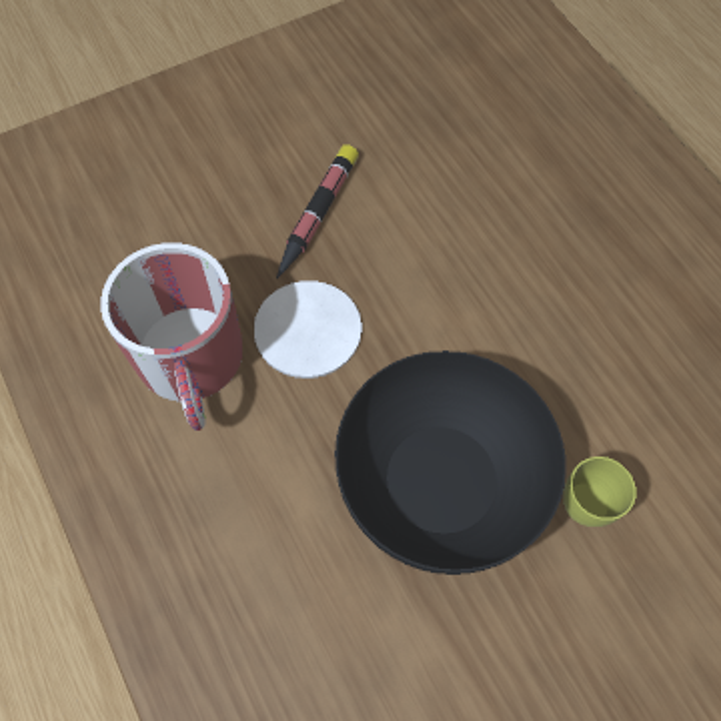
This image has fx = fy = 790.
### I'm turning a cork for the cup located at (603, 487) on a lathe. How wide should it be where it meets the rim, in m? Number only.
0.043

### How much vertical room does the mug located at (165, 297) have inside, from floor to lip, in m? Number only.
0.089

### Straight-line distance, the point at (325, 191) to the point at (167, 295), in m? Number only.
0.170

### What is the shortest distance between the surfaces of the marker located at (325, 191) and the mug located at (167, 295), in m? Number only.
0.051

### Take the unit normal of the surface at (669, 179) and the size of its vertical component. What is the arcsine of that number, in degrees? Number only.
90

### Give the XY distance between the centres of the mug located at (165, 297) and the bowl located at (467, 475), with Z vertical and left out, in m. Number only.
0.230

